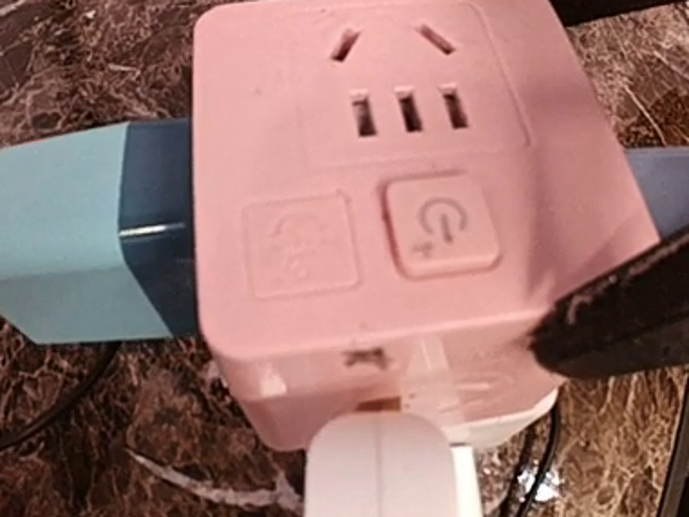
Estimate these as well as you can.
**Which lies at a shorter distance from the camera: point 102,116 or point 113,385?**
point 113,385

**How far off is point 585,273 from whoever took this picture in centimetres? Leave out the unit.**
7.1

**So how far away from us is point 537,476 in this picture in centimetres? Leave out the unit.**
19.5

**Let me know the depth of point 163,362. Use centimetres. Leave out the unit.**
18.0

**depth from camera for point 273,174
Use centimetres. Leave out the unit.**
7.6

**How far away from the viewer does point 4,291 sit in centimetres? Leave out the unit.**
9.5

